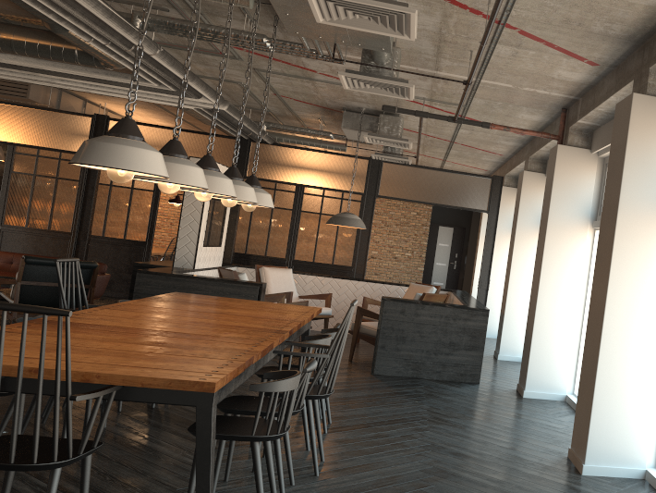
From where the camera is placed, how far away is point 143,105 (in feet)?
46.2

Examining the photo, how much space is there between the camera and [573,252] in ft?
25.4

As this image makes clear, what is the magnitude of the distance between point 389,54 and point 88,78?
408cm

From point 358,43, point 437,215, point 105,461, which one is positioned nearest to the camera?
point 105,461

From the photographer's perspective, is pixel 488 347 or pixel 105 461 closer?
pixel 105 461

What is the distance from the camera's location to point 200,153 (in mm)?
13002

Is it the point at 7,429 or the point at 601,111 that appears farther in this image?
the point at 601,111

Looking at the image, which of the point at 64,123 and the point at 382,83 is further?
the point at 64,123

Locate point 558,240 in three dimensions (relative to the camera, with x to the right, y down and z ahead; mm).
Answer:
(2310, -65, 7766)

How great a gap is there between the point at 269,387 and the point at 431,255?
16.4m

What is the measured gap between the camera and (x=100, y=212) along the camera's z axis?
14221mm

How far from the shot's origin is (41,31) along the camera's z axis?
8686 mm

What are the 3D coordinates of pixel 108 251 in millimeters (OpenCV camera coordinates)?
(-3282, 73, 14204)

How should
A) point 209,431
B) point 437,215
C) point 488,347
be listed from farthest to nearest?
point 437,215 → point 488,347 → point 209,431

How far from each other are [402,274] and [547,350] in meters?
9.70

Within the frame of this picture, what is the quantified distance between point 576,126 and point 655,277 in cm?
308

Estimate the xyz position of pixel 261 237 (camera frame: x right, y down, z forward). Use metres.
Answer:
(-1.02, -0.15, 13.98)

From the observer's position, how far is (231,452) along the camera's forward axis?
4.63 metres

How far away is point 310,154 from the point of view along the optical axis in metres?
12.8

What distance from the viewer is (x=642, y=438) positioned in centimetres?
498

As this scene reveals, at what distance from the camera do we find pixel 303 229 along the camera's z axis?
548 inches

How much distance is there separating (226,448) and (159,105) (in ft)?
30.3

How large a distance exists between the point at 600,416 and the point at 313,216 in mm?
9265
